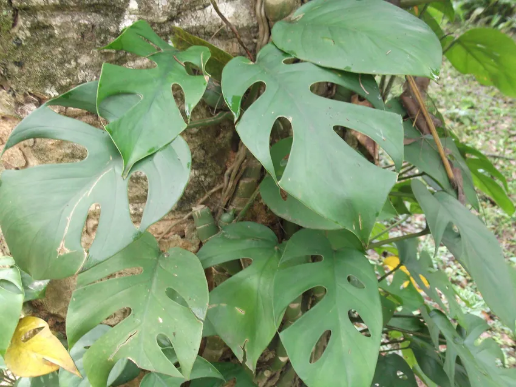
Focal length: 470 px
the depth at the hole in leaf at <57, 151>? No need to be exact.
about 0.77 m
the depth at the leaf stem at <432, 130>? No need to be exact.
about 0.83 m
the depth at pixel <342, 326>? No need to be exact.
about 0.64 m
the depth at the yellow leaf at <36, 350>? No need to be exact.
about 0.77 m
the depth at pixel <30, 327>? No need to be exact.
about 0.80 m
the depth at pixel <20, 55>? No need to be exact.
about 0.72 m
